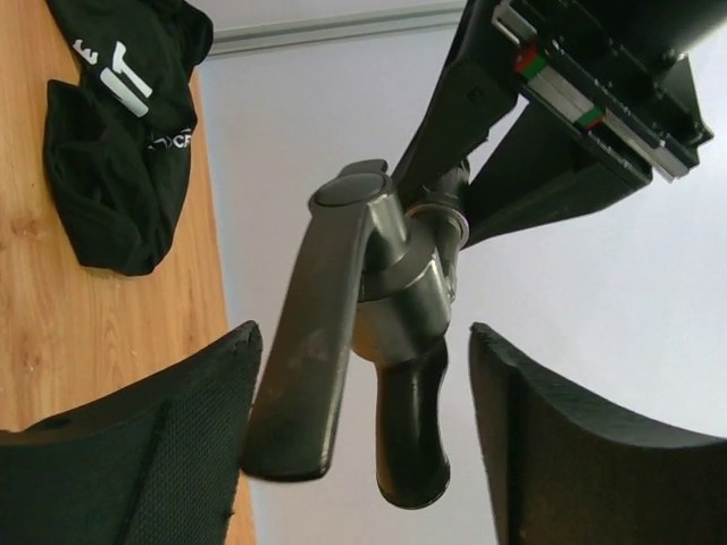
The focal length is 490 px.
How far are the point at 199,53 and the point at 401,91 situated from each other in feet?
1.06

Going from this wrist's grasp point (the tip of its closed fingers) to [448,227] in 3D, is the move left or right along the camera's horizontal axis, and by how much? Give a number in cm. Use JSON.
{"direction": "right", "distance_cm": 3.0}

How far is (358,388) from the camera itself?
76.6 cm

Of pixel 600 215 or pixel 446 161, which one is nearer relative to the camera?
pixel 446 161

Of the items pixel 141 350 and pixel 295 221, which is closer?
pixel 141 350

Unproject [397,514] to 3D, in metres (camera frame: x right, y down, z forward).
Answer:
(0.053, 0.376, 0.756)

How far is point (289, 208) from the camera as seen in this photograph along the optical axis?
782 mm

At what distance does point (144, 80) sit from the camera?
475 millimetres

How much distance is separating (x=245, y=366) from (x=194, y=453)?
0.120ft

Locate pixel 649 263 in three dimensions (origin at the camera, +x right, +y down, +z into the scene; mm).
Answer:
(462, -14, 765)

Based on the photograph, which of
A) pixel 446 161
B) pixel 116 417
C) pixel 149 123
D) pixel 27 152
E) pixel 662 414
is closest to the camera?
pixel 116 417

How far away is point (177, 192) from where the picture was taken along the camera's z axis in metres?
0.51

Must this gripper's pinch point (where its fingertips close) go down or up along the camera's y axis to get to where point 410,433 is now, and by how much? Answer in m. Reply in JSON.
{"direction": "down", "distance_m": 0.022}

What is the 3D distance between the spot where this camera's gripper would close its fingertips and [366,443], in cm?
66.0

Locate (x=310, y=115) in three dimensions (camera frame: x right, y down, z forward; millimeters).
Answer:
(-84, -254, 792)

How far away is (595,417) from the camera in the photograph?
3.01 inches

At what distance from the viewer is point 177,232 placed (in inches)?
24.06

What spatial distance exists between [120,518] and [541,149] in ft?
0.53

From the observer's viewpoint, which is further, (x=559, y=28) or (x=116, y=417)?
(x=559, y=28)

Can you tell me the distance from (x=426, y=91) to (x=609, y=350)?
51.1cm

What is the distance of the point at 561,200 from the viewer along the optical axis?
0.16m

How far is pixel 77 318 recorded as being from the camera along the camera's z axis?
38.6 cm

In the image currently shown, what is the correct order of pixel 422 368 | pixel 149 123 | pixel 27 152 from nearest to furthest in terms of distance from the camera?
pixel 422 368
pixel 27 152
pixel 149 123

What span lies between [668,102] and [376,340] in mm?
111

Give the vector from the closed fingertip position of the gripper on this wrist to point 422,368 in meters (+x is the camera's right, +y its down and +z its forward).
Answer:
(0.014, 0.006, -0.024)

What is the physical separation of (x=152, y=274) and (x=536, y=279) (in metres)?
0.56

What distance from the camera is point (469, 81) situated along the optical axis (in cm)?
13.9
